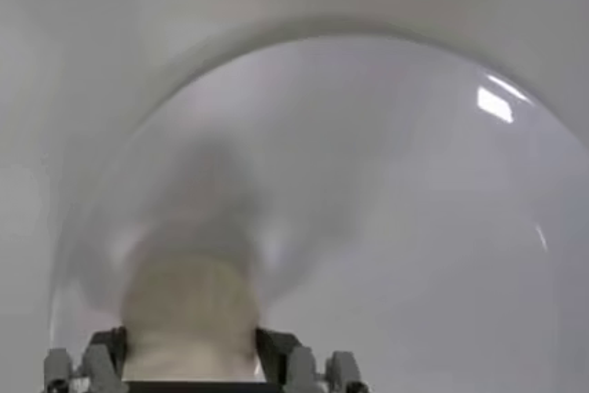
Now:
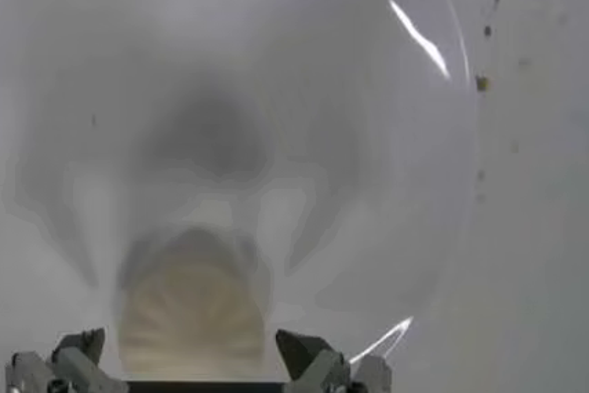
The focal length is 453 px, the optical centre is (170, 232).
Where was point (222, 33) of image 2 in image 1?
[374, 214]
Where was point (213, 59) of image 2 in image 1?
[365, 238]
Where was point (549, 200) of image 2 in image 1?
out of view
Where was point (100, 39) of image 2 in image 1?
[260, 226]
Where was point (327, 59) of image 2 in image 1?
[477, 232]
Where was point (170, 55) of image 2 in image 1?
[325, 237]
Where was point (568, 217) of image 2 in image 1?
out of view
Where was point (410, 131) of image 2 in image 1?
[570, 297]
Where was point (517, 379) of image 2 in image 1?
out of view
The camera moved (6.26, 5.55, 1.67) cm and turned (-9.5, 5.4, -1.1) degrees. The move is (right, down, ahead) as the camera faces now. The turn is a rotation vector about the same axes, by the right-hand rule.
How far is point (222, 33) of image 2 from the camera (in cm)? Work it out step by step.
Match in image 1: (374, 214)
Lens distortion: small
Corrected for the turn = (374, 214) rotated by (9.5, -5.4, 1.1) degrees = (329, 143)
Shift in y = 143 - 33 = 110 px
Pixels from centre = 143 - 232 = -89 px
Depth = (focal length * move down - pixels from centre * move ahead) / shift = (453 * 5.55 - (-89) * 1.67) / 110 = (2514.15 - (-148.63)) / 110 = 2662.78 / 110 = 24.2 cm
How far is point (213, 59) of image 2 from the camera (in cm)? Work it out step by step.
Match in image 1: (365, 238)
Lens distortion: small
Corrected for the turn = (365, 238) rotated by (9.5, -5.4, 1.1) degrees = (319, 167)
Shift in y = 167 - 59 = 108 px
Pixels from centre = 167 - 232 = -65 px
Depth = (focal length * move down - pixels from centre * move ahead) / shift = (453 * 5.55 - (-65) * 1.67) / 108 = (2514.15 - (-108.55)) / 108 = 2622.7 / 108 = 24.3 cm
